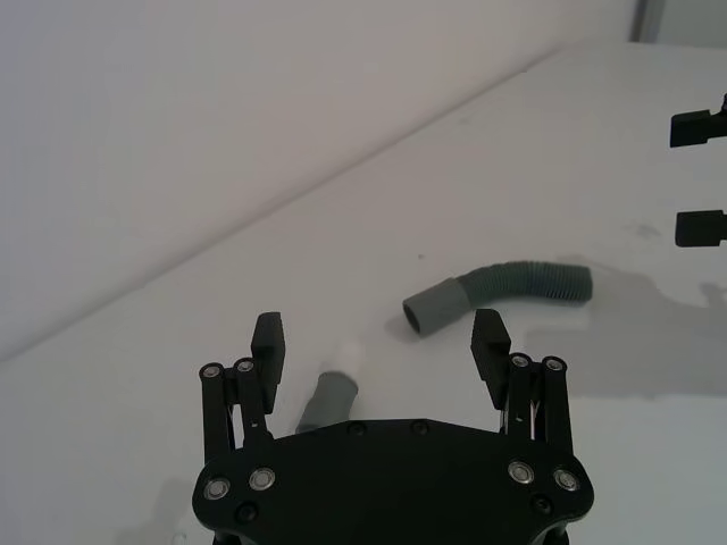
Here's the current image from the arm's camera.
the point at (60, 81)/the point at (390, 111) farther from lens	the point at (390, 111)
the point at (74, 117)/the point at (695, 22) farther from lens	the point at (695, 22)
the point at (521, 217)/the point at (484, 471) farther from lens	the point at (521, 217)
